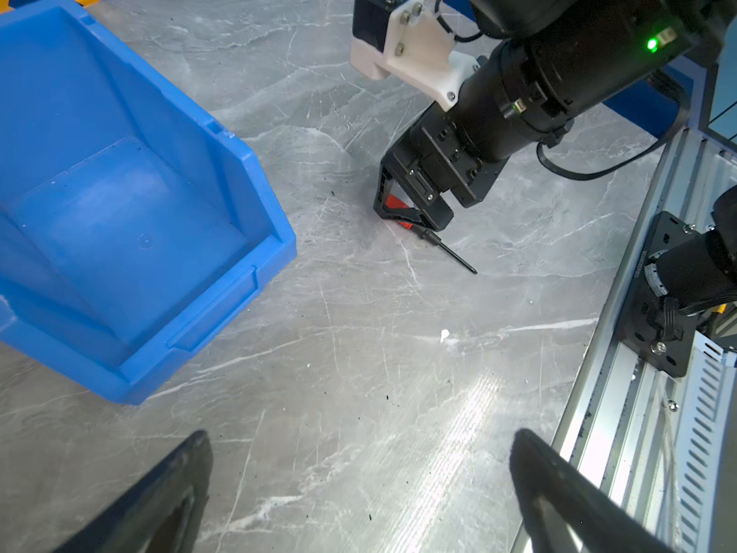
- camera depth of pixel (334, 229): 0.31 m
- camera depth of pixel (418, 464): 0.24 m
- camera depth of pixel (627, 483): 0.26 m
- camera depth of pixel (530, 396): 0.28 m
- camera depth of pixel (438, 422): 0.26 m
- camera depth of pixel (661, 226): 0.36 m
